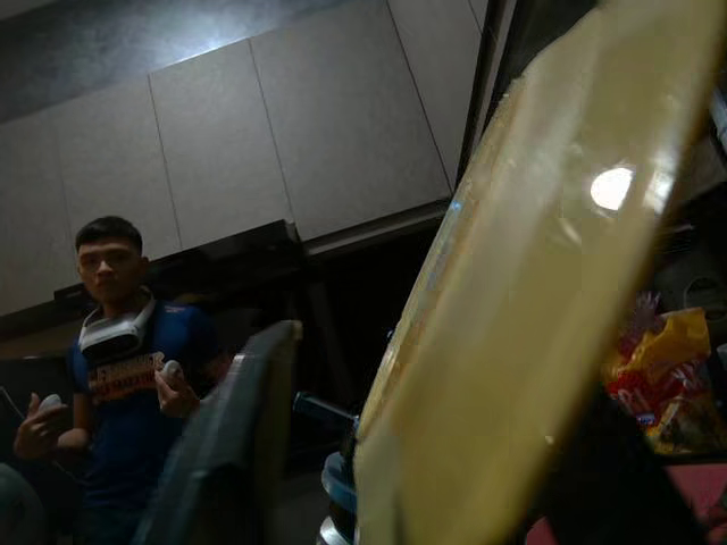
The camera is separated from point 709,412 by 0.498 m.
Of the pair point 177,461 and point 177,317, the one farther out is point 177,317.
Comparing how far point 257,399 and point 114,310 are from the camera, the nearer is point 257,399.
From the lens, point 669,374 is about 0.519 m away.
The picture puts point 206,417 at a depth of 0.072 m.
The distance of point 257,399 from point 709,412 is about 0.595 m.
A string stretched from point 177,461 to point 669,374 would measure 0.594 m.
